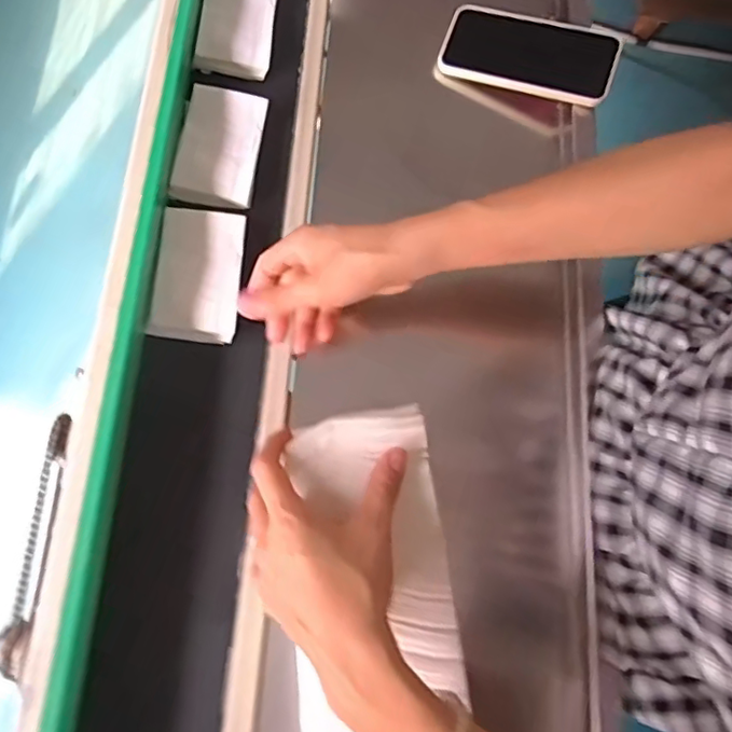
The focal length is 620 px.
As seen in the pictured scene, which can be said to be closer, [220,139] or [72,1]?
[220,139]

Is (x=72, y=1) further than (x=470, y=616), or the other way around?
(x=72, y=1)

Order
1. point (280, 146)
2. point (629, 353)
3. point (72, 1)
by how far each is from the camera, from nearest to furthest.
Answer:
point (629, 353)
point (280, 146)
point (72, 1)

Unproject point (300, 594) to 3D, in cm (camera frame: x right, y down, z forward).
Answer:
(-4.1, 12.7, 37.5)

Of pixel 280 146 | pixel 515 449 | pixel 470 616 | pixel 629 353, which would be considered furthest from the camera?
pixel 470 616

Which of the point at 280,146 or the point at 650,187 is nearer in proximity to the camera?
the point at 650,187

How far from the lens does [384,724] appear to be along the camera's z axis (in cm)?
34.9

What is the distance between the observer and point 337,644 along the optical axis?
1.181 ft

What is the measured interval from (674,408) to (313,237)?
9.46 inches

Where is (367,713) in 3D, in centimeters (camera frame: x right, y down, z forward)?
(-0.4, 17.3, 35.1)

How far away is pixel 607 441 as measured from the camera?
0.48m

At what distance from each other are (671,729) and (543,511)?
0.16 metres

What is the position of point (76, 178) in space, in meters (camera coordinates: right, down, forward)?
(-0.737, -0.474, 1.439)

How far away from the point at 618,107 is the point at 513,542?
1.48 meters

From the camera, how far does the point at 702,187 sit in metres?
0.39

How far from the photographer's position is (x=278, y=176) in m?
0.56

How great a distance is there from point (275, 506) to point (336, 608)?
69mm

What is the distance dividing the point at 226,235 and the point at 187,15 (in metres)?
0.21

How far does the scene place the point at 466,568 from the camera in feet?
2.36

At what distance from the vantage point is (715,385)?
0.33 metres

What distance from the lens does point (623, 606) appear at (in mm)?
459

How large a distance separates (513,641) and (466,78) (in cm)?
55.7

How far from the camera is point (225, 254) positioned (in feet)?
1.65
